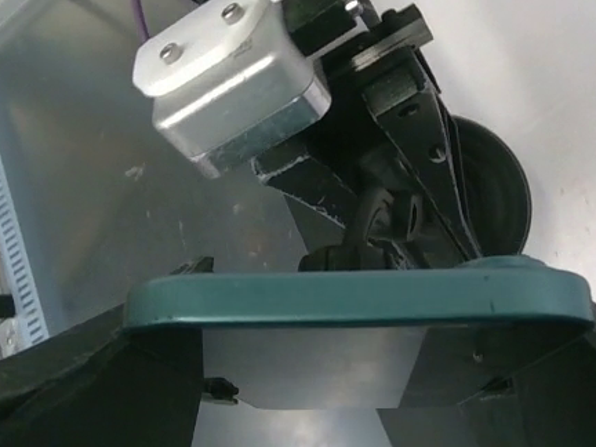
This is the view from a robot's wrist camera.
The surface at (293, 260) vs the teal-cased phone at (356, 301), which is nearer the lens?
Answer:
teal-cased phone at (356, 301)
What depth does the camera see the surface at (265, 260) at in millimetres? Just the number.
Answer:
569
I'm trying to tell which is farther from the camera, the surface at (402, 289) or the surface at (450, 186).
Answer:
surface at (450, 186)
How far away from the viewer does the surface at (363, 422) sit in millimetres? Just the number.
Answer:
505
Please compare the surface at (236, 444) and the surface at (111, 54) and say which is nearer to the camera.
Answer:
surface at (236, 444)
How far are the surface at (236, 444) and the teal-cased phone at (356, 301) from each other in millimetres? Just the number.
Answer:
513
